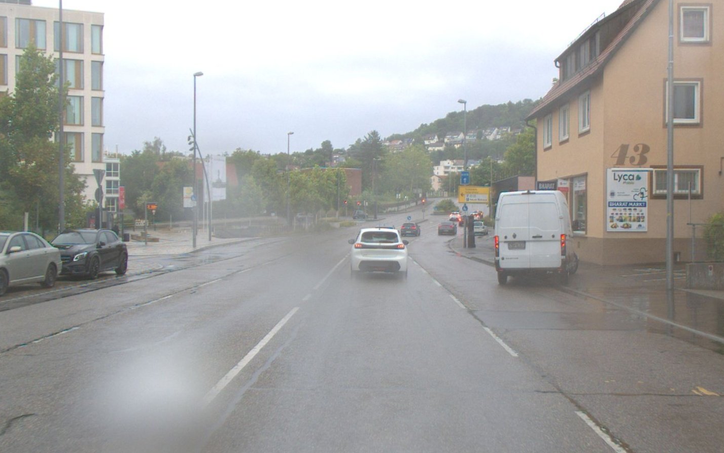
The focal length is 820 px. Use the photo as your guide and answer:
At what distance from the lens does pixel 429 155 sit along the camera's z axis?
194 feet

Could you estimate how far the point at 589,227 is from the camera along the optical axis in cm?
3201

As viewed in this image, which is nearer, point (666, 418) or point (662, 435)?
point (662, 435)

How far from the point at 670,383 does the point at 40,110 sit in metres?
30.1

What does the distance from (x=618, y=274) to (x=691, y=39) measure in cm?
1075

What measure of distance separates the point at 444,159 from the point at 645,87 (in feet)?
96.7

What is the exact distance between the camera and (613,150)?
2989 cm

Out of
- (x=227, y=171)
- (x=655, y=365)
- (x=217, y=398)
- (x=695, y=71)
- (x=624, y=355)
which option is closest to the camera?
(x=217, y=398)

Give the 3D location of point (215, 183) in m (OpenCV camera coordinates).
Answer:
(-13.96, -3.99, 79.15)

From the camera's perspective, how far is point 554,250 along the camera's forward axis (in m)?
21.9

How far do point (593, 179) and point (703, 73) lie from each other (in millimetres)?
5428

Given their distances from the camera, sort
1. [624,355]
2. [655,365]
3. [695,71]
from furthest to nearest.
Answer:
1. [695,71]
2. [624,355]
3. [655,365]

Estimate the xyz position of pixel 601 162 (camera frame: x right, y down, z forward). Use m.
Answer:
(8.96, -2.28, 30.21)

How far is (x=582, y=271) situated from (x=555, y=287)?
5464 mm

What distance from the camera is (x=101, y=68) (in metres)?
81.0

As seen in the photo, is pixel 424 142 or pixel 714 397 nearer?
pixel 714 397

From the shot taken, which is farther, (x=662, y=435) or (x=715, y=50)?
(x=715, y=50)

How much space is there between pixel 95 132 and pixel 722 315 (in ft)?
226

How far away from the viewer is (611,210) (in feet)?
98.2

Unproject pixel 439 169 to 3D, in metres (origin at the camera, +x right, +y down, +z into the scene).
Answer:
(5.63, -3.90, 59.10)

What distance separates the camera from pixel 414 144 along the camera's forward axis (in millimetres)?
59210

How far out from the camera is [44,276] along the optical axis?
70.8 ft

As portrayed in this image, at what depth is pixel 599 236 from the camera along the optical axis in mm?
30613
